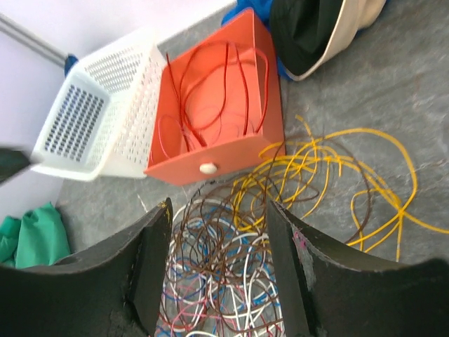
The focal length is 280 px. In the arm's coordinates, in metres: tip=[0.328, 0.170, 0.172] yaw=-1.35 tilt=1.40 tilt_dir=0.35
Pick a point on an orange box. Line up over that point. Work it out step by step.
Orange box: at (191, 119)
Spot straight below the gripper: (321, 252)
Error right in the picture ≈ -0.174 m
Error up in the picture ≈ 0.235 m
Picture right, in the arm's axes = (cos(yaw), sin(yaw)) = (cos(-1.35), sin(-1.35)) = (0.219, -0.976)
Picture up, in the arm's axes = (-sin(yaw), cos(yaw)) = (0.976, 0.219)
Move = error right × picture right + error up × picture up = -0.174 × (0.219, -0.976) + 0.235 × (0.976, 0.219) = (0.191, 0.221) m
New position = tip + move = (0.328, 0.170) + (0.191, 0.221) = (0.519, 0.391) m
Distance to move = √(0.191² + 0.221²) = 0.292 m
Lined up already (within 0.02 m)? 0.292 ≥ 0.02, so no
